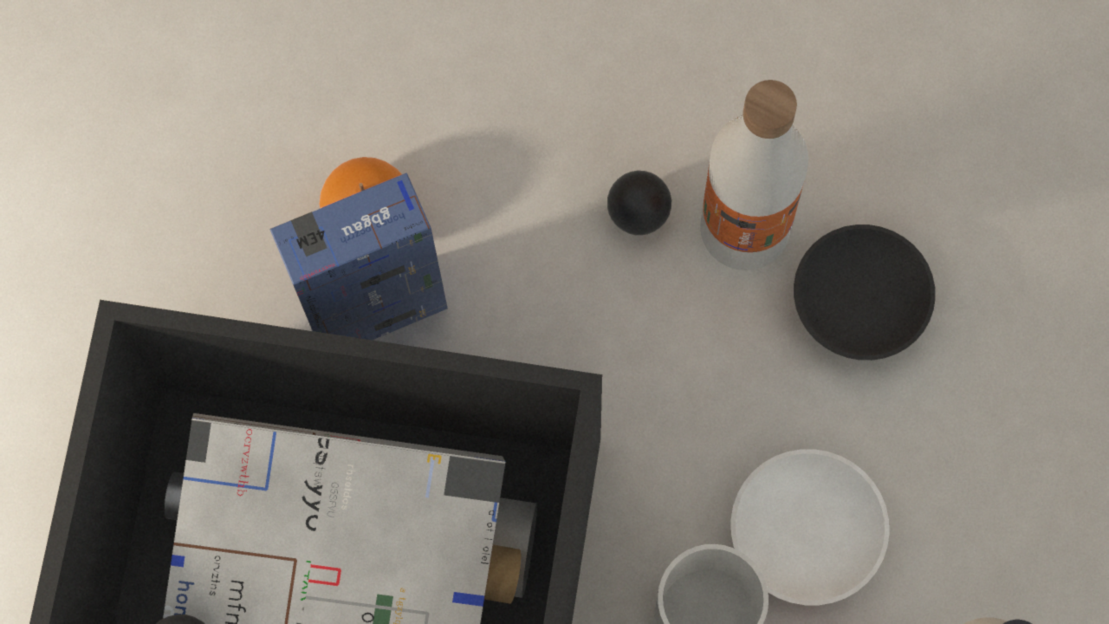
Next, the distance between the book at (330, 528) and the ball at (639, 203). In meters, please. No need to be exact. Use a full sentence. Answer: Between the book at (330, 528) and the ball at (639, 203), the distance is 0.3 m.
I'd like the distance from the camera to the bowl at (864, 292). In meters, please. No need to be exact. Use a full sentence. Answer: The camera is separated from the bowl at (864, 292) by 1.6 m.
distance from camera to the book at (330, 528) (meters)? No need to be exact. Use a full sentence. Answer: The book at (330, 528) lies at roughly 1.4 m from the camera.
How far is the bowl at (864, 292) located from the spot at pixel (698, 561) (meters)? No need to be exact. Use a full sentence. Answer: The segment joining the bowl at (864, 292) and the spot at pixel (698, 561) has a length of 0.2 m.
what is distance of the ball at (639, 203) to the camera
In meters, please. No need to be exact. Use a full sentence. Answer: In camera coordinates, the ball at (639, 203) has a depth of 1.6 m.
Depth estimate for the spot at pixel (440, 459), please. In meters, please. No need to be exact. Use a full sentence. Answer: Judging by eye, the spot at pixel (440, 459) is 1.4 m from the camera.
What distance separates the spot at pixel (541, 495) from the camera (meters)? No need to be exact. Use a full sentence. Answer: The distance between the camera and the spot at pixel (541, 495) comes out to 1.5 m.
